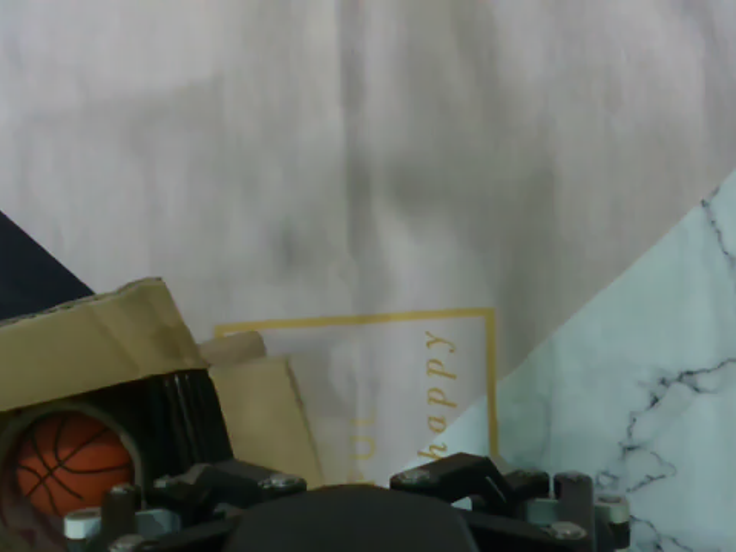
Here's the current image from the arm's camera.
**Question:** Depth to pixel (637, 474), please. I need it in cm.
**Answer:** It's about 42.8 cm away.

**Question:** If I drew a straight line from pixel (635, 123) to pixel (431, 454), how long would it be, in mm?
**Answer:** roughly 237 mm

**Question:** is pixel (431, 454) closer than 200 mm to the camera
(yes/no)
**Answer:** no

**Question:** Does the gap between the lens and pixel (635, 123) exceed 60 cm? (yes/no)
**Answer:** no

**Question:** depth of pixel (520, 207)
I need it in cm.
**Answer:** The camera is 42.4 cm from pixel (520, 207).

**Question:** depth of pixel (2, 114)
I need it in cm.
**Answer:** It's 41.5 cm away.

